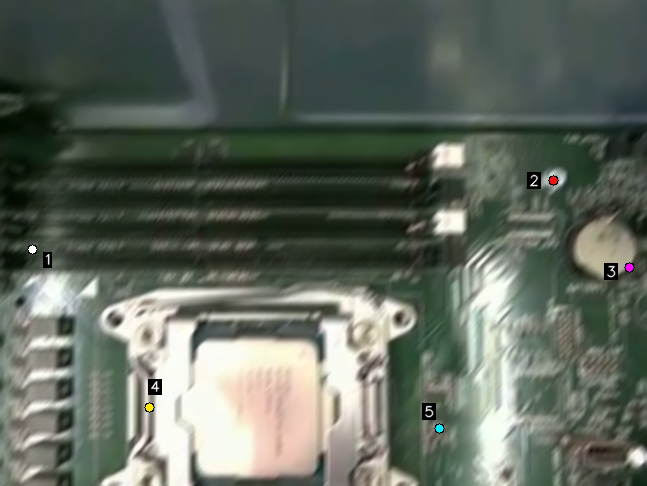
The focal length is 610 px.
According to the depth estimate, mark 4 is 18.5 centimeters from the camera.
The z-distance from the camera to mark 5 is 19.6 centimeters.
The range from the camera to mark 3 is 20.9 centimeters.
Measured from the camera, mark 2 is 21.0 centimeters away.
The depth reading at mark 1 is 19.2 centimeters.
